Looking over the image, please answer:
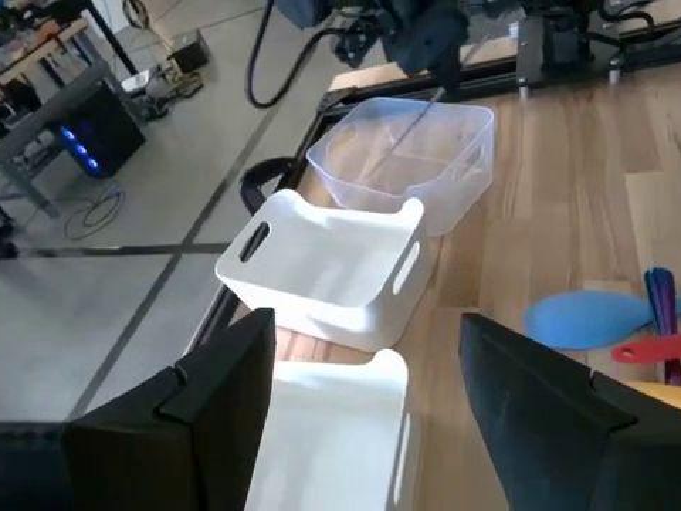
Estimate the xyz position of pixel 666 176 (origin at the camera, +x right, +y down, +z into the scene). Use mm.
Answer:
(321, -78, 460)

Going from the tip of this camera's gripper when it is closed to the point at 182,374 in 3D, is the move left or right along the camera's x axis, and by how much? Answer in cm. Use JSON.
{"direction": "left", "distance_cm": 3.2}

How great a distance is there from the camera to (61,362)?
2.04 metres

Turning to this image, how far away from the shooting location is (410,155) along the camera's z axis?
0.64 m

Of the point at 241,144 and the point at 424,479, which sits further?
the point at 241,144

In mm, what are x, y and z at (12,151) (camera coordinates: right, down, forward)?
(-2135, -678, 2899)

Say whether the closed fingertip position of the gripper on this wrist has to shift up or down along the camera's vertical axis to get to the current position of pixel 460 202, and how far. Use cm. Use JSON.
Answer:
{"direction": "up", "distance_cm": 7.8}

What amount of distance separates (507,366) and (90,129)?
3.69m

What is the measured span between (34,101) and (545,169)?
11.938 ft

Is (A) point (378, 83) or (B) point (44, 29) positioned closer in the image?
(A) point (378, 83)

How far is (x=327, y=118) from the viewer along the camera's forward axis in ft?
2.59

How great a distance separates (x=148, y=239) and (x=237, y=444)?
2680 millimetres

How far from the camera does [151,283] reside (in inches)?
87.68

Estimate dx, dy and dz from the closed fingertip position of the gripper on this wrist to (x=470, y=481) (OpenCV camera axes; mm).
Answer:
(87, 143, 221)

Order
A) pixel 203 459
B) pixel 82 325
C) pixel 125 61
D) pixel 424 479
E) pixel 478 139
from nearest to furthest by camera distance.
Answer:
pixel 203 459
pixel 424 479
pixel 478 139
pixel 82 325
pixel 125 61

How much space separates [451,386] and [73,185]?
3.81 meters

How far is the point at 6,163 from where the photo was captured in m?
2.88

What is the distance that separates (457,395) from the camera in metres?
0.38

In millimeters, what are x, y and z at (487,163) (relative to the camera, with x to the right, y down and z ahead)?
(164, -103, 522)

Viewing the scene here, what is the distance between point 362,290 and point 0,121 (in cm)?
351.8

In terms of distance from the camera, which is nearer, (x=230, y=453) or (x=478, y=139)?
(x=230, y=453)

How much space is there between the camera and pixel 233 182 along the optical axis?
2648mm

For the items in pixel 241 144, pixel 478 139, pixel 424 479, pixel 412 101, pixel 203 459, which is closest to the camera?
pixel 203 459

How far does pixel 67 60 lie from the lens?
344.0 cm

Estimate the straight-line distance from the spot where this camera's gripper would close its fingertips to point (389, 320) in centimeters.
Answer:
30.4

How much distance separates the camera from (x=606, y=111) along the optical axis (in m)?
0.56

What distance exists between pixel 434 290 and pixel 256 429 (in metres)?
0.39
